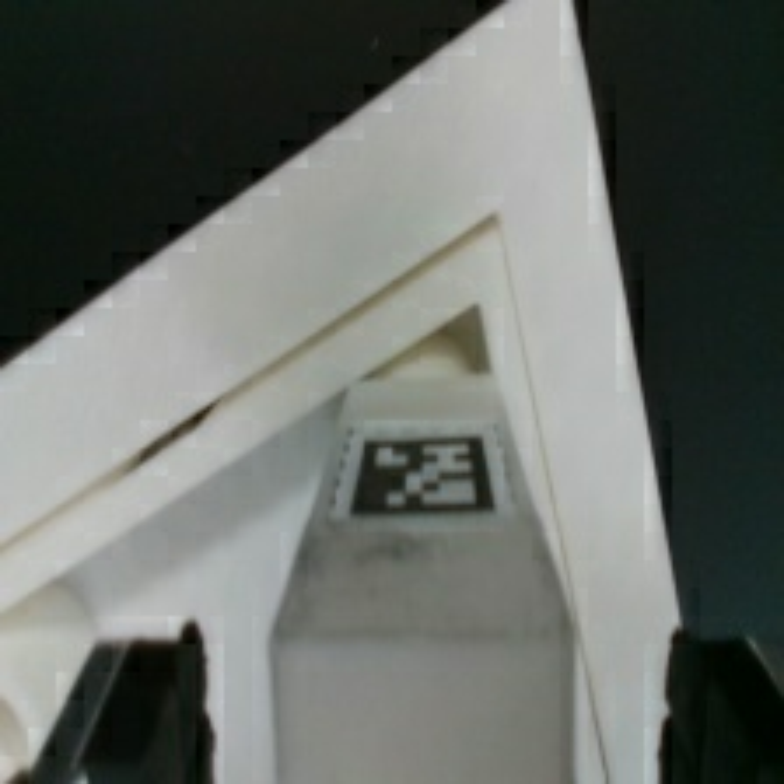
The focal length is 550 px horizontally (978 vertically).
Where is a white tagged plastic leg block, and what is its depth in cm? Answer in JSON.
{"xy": [421, 635], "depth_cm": 5.7}
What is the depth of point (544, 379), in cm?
11.6
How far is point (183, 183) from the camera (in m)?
0.142
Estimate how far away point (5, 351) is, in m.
0.151
